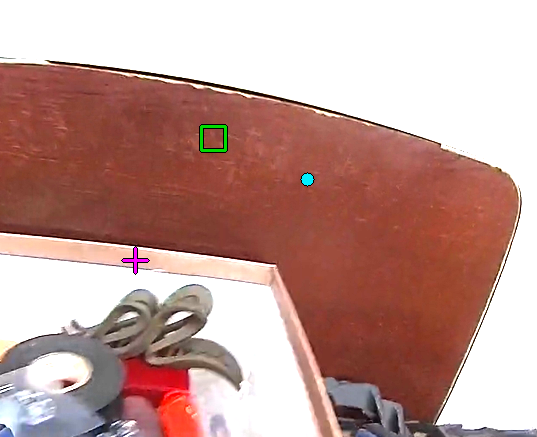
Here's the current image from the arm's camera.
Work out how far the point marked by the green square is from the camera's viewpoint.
Approx. 13.2 in
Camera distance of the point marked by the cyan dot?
Approx. 13.9 in
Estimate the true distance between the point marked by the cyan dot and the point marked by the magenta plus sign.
Approx. 4.9 in
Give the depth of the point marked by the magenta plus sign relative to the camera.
Approx. 13.3 in
